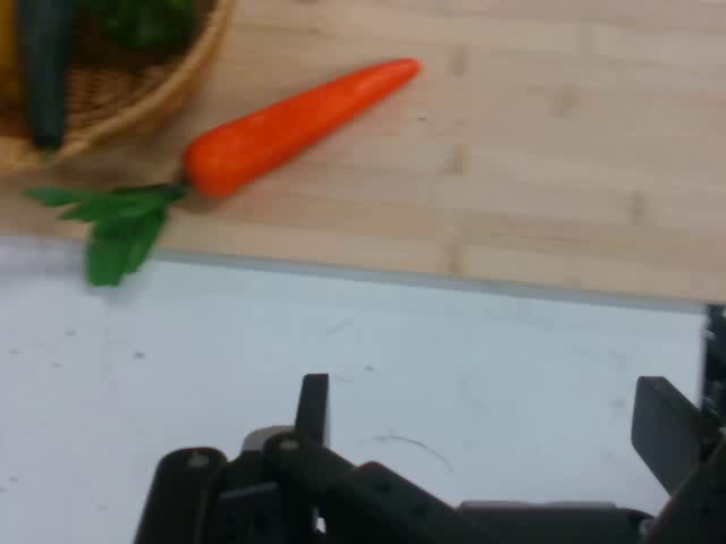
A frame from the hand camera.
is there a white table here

yes

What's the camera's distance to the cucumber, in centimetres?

approx. 36.6 cm

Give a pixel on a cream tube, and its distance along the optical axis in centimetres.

can't see any cream tube

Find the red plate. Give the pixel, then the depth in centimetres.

not in frame

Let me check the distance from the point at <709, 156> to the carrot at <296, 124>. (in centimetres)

approx. 27.0 cm

